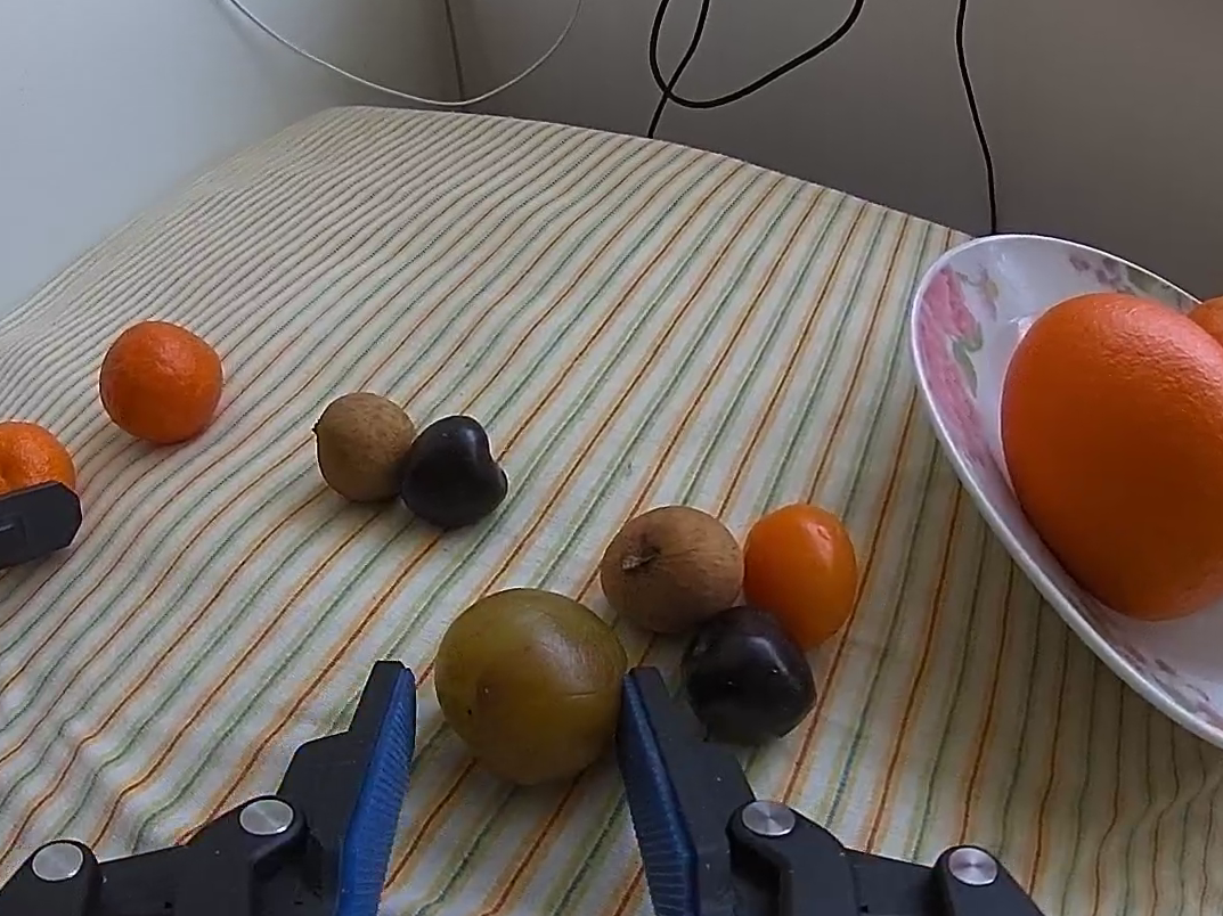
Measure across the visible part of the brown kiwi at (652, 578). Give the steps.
Real size ≈ 2.8 cm
Endpoints: (609, 604), (732, 533)
Apparent size = √((732 - 609)² + (604 - 533)²) = 142 px
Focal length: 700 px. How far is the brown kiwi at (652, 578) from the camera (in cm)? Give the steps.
Depth = focal length × real size / apparent size = 700 × 2.8 / 142 = 13.8 cm
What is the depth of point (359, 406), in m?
0.17
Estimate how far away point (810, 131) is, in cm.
36.3
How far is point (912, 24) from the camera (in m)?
0.27
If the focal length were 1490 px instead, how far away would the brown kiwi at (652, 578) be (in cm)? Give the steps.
Depth = focal length × real size / apparent size = 1490 × 2.8 / 142 = 29.4 cm
